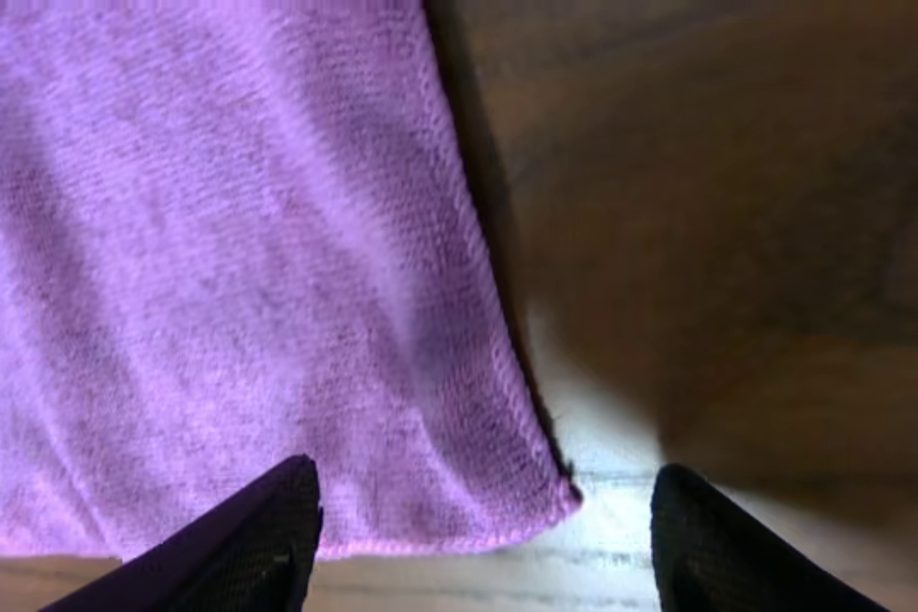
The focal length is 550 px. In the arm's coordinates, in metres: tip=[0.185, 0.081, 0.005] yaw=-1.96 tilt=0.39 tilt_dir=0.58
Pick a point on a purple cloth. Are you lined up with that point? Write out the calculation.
Purple cloth: at (223, 308)
Where the gripper would land: (502, 475)
Gap right in the picture ≈ -0.068 m
Gap up in the picture ≈ 0.026 m
Picture right, in the arm's axes = (cos(yaw), sin(yaw)) = (cos(-1.96), sin(-1.96)) = (-0.379, -0.925)
Picture up, in the arm's axes = (-sin(yaw), cos(yaw)) = (0.925, -0.379)
Move = gap right × picture right + gap up × picture up = -0.068 × (-0.379, -0.925) + 0.026 × (0.925, -0.379) = (0.050, 0.053) m
New position = tip + move = (0.185, 0.081) + (0.050, 0.053) = (0.235, 0.134) m
Length of the move = √(0.050² + 0.053²) = 0.073 m
Lined up (within 0.02 m)? 0.073 ≥ 0.02, so no
